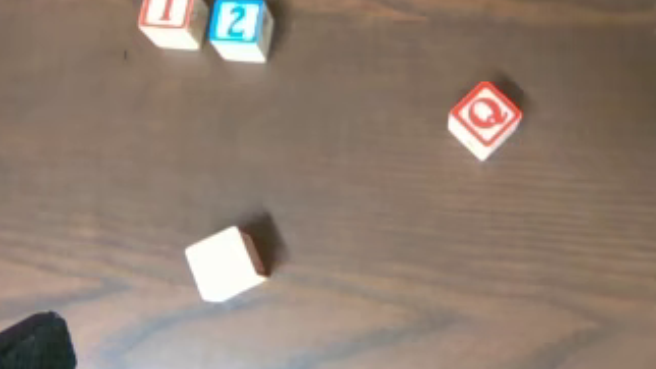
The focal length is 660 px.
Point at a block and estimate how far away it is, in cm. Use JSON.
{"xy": [223, 257], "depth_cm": 35.8}
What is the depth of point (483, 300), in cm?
37.3
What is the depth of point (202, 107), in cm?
41.6
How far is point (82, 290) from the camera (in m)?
0.387
